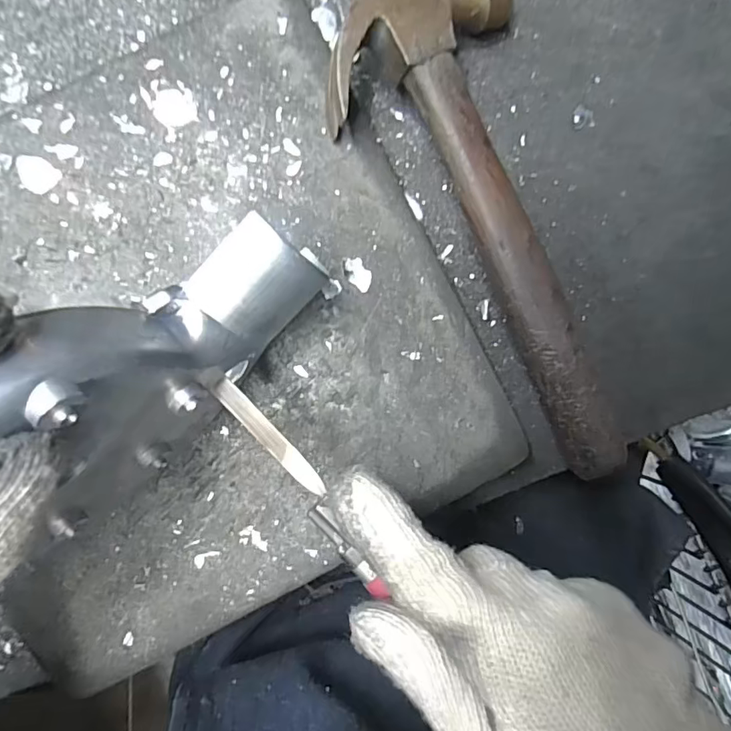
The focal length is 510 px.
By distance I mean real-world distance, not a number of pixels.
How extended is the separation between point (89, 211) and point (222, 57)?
10.8 cm

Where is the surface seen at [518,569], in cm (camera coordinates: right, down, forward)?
(6.5, 8.6, 21.5)

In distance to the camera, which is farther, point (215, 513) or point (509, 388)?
point (509, 388)

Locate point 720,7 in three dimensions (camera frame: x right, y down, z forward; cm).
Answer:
(21.6, -21.7, 30.1)

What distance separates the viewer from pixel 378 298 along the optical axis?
0.922ft

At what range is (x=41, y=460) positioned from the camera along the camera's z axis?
149 mm

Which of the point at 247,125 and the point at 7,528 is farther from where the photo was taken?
the point at 247,125

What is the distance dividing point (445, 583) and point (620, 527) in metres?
0.245

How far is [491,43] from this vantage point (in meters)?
0.302

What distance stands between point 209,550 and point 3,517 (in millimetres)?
156

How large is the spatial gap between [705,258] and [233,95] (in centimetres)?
29.5

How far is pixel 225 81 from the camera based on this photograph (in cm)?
27.2

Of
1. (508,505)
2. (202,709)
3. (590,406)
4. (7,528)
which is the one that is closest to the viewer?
(7,528)

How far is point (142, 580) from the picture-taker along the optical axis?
0.286 m

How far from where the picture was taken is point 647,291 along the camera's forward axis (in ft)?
1.023

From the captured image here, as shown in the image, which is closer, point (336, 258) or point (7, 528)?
point (7, 528)

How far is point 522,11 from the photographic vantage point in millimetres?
302

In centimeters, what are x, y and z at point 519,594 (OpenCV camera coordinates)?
(5.9, 8.8, 19.5)

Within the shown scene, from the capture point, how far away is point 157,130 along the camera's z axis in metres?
0.274

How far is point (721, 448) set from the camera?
0.774m

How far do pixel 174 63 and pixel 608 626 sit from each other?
1.092 ft

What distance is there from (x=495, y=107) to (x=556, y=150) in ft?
0.149

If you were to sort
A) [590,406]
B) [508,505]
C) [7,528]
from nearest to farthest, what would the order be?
[7,528] < [590,406] < [508,505]
